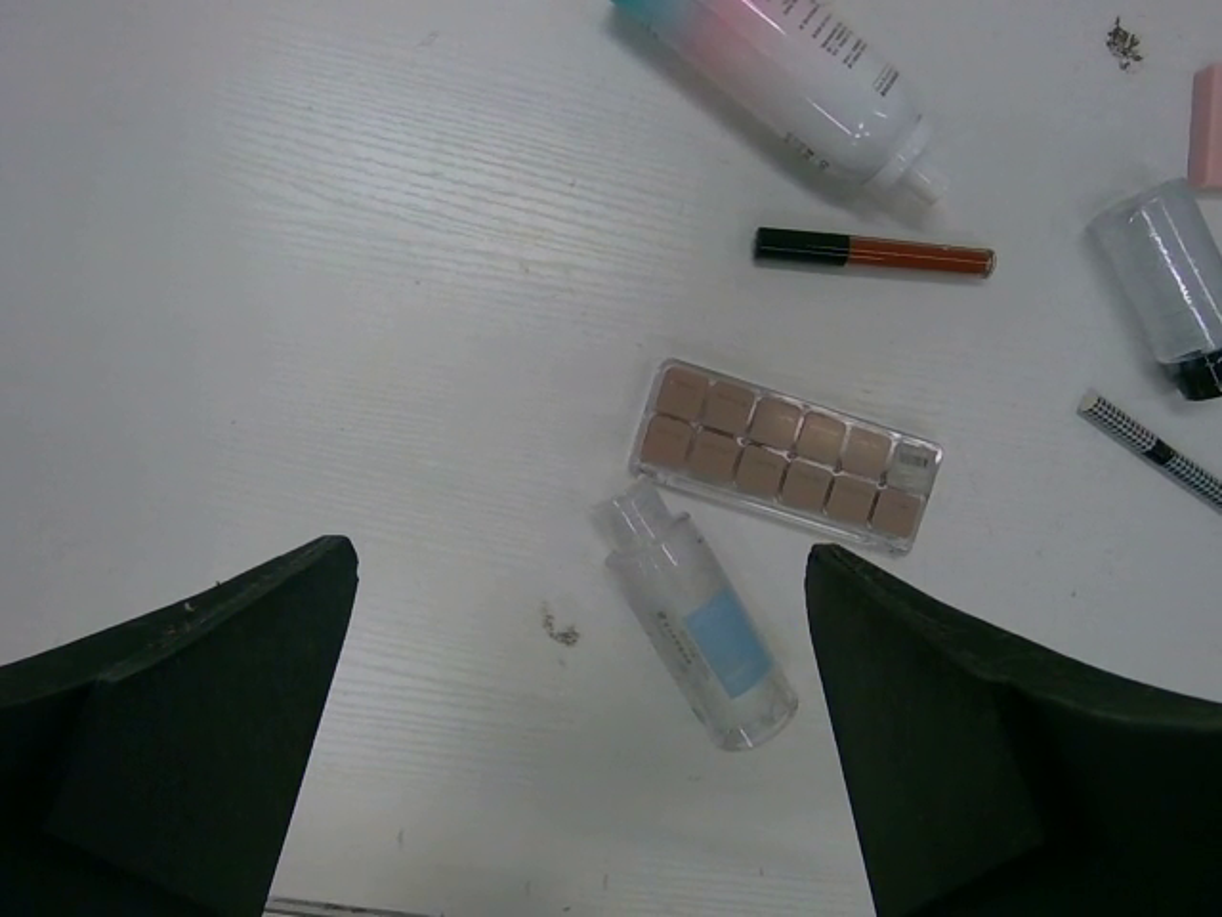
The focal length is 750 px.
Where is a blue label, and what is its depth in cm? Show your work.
Position in the image: (718, 625)
Edges: (707, 605), (753, 684)
Size in the image = sqrt((753 - 707)^2 + (684 - 605)^2) = 91 px
Physical size: about 3.7 cm
Depth = focal length * physical size / size in the image = 750 * 3.7 / 91 = 30.5 cm
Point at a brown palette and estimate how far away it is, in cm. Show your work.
Position in the image: (732, 440)
Edges: (646, 414), (924, 503)
Size in the image = sqrt((924 - 646)^2 + (503 - 414)^2) = 292 px
Physical size: about 12.7 cm
Depth = focal length * physical size / size in the image = 750 * 12.7 / 292 = 32.6 cm
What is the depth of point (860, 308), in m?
0.324
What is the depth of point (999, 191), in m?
0.325
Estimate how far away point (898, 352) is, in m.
0.327
